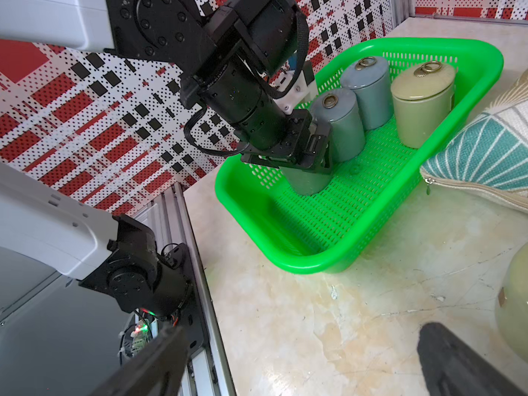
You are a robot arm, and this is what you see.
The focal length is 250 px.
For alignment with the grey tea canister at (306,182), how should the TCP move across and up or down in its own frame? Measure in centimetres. 1 cm right; 6 cm down
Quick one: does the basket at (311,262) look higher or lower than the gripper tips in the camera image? higher
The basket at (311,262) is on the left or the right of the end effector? right
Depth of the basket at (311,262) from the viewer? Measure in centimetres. 24 cm
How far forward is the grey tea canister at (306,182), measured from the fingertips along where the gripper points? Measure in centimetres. 31 cm
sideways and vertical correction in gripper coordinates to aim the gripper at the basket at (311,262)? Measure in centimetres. 1 cm right; 7 cm down
